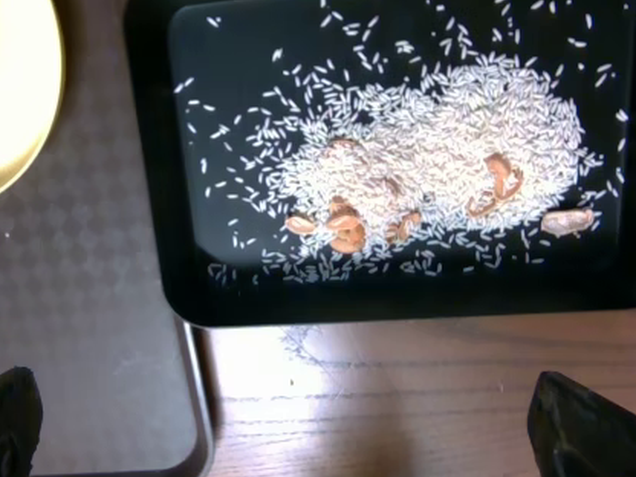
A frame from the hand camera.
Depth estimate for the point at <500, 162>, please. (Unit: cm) Approximately 28.6 cm.
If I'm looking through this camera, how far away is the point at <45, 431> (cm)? Approximately 34.2 cm.
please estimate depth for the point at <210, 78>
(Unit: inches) Approximately 11.0 in.
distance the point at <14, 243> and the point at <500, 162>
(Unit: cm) Approximately 30.2 cm.
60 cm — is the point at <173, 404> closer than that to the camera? Yes.
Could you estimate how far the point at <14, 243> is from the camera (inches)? Approximately 12.0 in.
